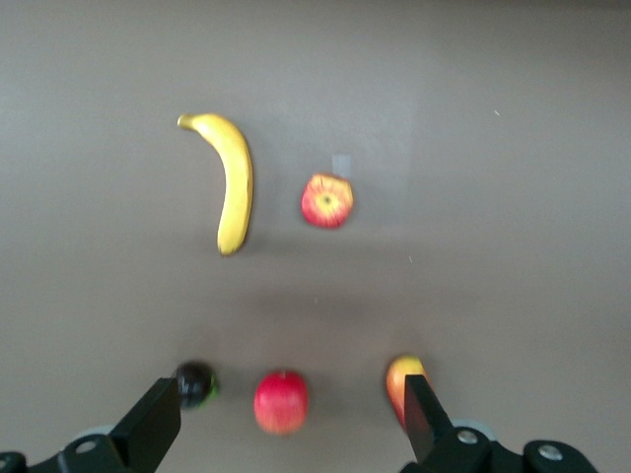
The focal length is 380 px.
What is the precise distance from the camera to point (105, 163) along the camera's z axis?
1.709ft

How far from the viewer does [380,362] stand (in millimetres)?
565

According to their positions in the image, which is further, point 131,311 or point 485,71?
point 131,311

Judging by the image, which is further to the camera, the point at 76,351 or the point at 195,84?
the point at 76,351

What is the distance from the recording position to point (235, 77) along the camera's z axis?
0.498 meters

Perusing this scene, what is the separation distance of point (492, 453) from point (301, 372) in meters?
0.496

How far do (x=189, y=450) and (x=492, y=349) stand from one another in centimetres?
49.1

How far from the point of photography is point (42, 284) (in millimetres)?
554

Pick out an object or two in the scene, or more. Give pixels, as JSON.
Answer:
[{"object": "mango", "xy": [398, 379]}]

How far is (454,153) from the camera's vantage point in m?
0.510

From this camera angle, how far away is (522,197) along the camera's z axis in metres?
0.518

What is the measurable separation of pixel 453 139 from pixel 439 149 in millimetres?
22

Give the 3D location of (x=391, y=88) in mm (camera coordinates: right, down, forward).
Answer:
(96, -199, 497)

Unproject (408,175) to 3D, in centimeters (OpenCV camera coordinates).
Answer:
(12.2, -8.8, 51.6)

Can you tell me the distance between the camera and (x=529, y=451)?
100 mm

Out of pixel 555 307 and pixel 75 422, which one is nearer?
pixel 555 307

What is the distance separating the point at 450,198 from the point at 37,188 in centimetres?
57.2

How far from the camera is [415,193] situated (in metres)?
0.520
